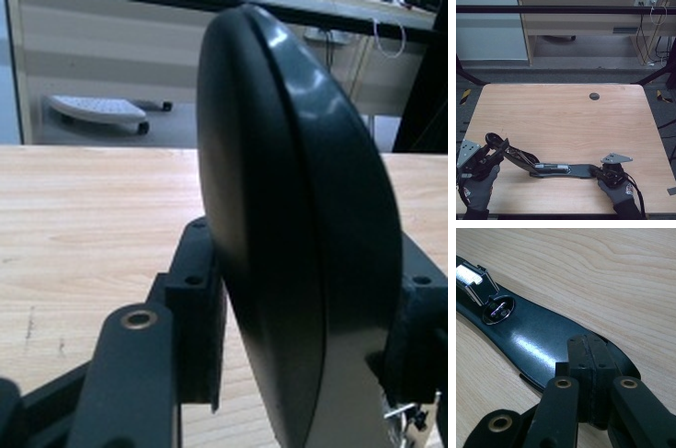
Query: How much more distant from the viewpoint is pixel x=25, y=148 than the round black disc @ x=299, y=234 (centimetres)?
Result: Depth difference is 44 cm.
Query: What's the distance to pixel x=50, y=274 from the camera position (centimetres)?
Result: Maybe 34 cm.
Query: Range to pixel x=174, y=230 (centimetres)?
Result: About 42 cm from the camera.
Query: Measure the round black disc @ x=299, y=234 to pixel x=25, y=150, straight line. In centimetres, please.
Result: roughly 50 cm
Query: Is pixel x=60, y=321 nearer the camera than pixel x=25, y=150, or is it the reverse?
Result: Looks like pixel x=60, y=321.
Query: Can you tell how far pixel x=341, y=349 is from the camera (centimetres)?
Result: 7 cm, roughly.
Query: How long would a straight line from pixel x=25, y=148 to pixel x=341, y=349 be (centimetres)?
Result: About 51 cm.
